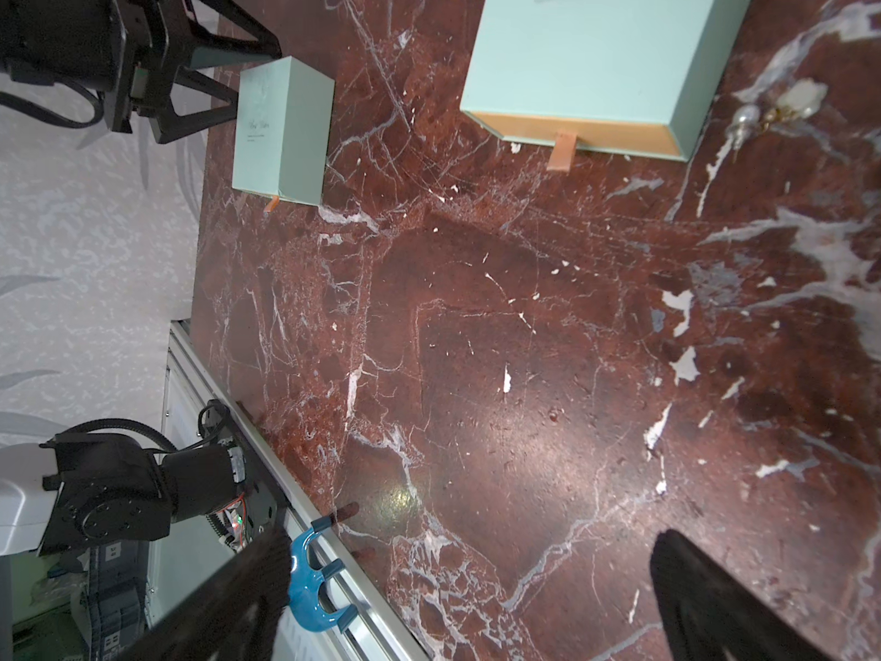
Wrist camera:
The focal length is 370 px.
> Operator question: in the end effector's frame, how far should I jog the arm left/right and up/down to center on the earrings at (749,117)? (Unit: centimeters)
Shift 9.6 cm right and 9.3 cm up.
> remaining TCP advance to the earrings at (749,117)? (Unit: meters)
The earrings at (749,117): 0.083 m.
